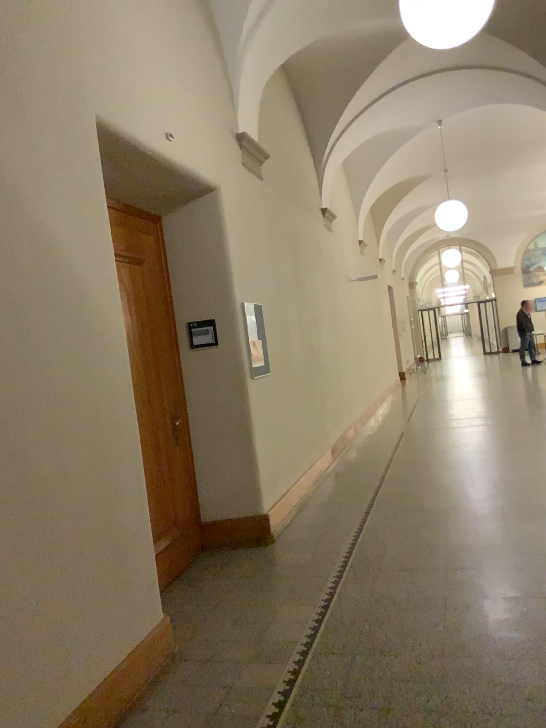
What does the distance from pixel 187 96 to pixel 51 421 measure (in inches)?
106

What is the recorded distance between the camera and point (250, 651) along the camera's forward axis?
9.66 ft

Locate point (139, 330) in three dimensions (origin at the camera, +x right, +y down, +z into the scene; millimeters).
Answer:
(-899, -178, 4098)

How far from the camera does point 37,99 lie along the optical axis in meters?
2.45

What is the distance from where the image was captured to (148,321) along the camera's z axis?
4.19 metres

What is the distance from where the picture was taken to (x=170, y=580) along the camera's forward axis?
3.91 metres

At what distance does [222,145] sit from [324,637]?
3.51 meters

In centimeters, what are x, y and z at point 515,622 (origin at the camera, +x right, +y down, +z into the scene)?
(117, 129, 292)

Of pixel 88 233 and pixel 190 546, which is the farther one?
pixel 190 546

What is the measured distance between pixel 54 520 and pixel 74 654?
1.71 feet

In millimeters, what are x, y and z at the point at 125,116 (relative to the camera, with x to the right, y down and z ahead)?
(-779, -1272, 3205)

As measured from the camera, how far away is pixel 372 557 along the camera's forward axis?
3.93 meters

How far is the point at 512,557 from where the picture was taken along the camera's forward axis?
3674mm

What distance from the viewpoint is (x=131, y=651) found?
265cm

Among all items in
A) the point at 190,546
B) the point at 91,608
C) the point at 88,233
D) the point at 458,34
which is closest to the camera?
the point at 91,608

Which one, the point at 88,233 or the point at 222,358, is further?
the point at 222,358

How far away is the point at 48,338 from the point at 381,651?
2.03m

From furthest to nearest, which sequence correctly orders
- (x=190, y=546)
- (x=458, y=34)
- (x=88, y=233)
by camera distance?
1. (x=190, y=546)
2. (x=458, y=34)
3. (x=88, y=233)

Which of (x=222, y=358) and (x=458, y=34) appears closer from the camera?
(x=458, y=34)

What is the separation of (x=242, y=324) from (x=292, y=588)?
1.93 m

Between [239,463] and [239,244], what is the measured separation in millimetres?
1691

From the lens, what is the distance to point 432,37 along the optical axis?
316 centimetres

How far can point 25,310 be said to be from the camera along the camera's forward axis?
225cm
